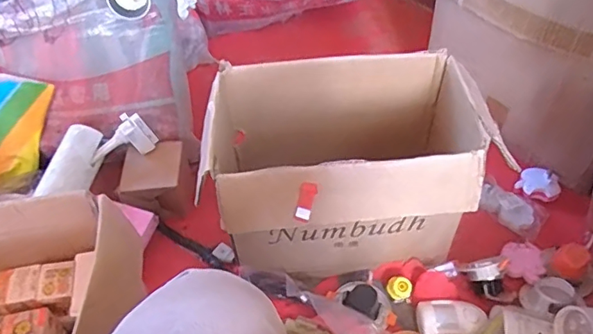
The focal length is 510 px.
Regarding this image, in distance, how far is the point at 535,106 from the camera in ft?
3.056

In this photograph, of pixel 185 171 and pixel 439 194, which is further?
pixel 185 171

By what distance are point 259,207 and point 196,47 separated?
71.2 centimetres

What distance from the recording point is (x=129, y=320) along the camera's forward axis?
384 mm

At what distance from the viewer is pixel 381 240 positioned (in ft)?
2.592

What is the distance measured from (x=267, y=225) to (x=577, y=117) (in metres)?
0.590

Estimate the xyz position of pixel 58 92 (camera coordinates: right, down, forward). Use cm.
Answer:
(-45.0, -14.1, 96.2)

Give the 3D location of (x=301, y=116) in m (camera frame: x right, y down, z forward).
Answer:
(0.009, -0.086, 0.870)

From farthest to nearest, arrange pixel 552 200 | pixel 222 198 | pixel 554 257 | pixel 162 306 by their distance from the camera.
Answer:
1. pixel 552 200
2. pixel 554 257
3. pixel 222 198
4. pixel 162 306

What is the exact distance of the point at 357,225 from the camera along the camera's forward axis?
0.754 metres

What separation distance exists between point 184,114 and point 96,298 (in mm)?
540

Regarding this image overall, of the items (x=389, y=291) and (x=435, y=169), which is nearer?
(x=435, y=169)

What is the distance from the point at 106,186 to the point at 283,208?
452 millimetres

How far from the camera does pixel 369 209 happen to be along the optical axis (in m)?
0.694

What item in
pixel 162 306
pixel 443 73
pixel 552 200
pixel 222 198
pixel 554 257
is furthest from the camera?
pixel 552 200

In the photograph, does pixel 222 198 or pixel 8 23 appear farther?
pixel 8 23

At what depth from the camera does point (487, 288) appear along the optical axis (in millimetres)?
836

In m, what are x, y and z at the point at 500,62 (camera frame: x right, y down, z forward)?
(0.368, -0.188, 0.922)

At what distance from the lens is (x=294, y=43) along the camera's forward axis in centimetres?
144.6

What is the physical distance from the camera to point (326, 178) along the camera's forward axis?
65.6 centimetres

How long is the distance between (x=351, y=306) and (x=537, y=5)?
0.550 meters

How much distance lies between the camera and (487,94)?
98.4 centimetres

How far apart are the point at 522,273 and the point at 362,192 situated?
15.67 inches
